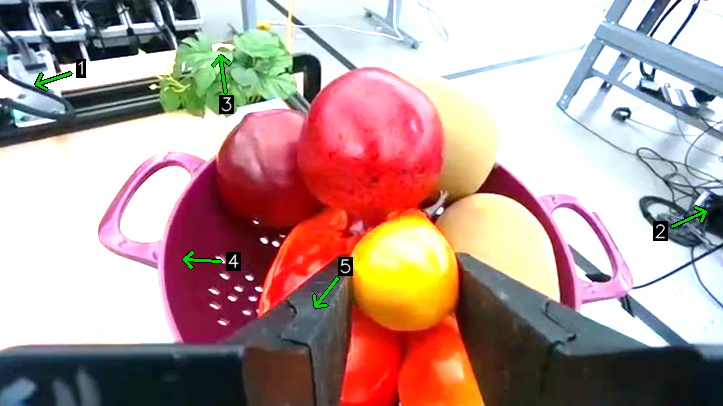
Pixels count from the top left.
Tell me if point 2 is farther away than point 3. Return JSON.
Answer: {"estimate": true}
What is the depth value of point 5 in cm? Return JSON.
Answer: {"estimate_cm": 7.1}
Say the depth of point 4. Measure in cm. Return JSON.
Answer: {"estimate_cm": 12.8}
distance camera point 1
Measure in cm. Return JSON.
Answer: {"estimate_cm": 50.1}
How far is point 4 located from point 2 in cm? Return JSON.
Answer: {"estimate_cm": 241.7}
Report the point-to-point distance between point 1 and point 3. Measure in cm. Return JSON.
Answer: {"estimate_cm": 29.5}
